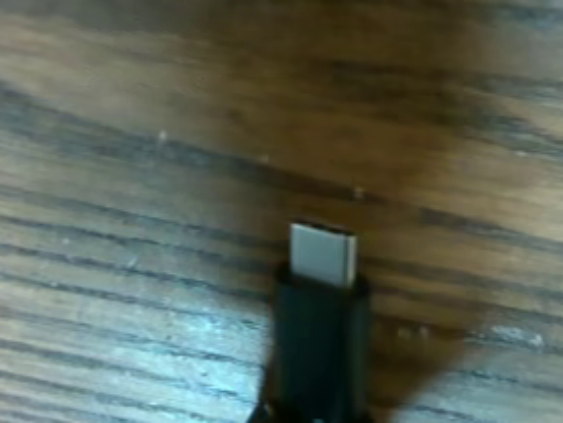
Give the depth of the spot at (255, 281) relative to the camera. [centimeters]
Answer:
8.7 cm
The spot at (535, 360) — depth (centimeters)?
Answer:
8.7 cm
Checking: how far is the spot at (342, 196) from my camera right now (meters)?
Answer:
0.080 m
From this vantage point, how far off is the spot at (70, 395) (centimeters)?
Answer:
10.0 cm
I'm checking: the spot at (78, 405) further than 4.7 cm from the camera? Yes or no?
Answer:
yes
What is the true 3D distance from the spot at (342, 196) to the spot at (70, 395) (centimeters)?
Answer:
5.2 cm
